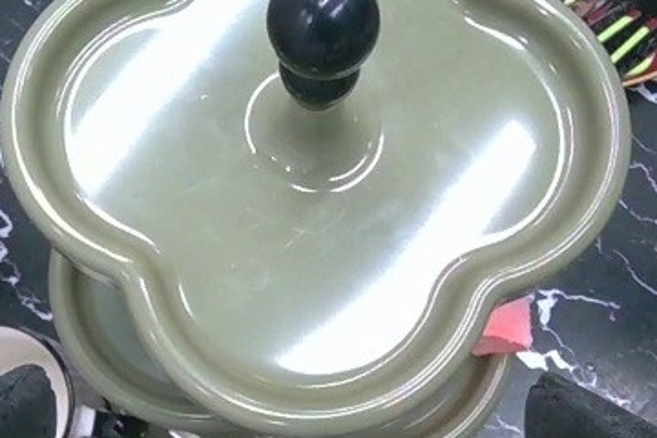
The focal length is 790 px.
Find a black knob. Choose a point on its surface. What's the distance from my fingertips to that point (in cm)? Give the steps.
Where the fingertips would meet: at (286, 379), depth ≈ 14.9 cm
Black knob: at (322, 13), depth ≈ 19.5 cm
Ahead = object depth - fingertip depth = 19.5 - 14.9 = 4.6 cm
Right of the fingertips ≈ 0.8 cm
Down from the fingertips ≈ -8.5 cm
Straight-line distance = sqrt(ahead^2 + right^2 + down^2) = sqrt(4.6^2 + 0.8^2 + (-8.5)^2) = 9.7 cm
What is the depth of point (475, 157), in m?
0.264
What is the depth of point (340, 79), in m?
0.216
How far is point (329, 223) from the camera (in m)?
0.260
